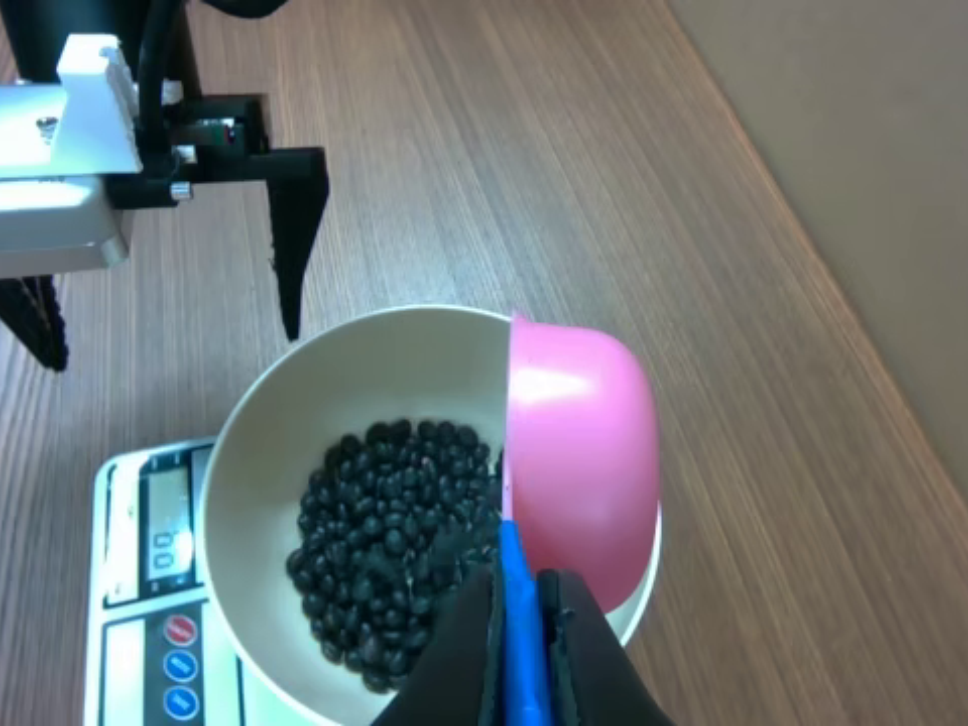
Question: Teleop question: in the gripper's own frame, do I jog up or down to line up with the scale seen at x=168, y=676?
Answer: down

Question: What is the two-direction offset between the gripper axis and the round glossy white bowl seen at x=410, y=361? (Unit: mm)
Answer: left by 55; down by 53

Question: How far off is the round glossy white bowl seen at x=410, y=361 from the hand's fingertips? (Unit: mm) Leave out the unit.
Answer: 214

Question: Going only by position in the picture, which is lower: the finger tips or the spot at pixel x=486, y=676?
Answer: the spot at pixel x=486, y=676

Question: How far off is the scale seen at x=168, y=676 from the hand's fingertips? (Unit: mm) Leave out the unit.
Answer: 247

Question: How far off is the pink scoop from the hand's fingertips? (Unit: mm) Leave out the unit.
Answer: 38

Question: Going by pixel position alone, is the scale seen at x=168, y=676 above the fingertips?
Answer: no

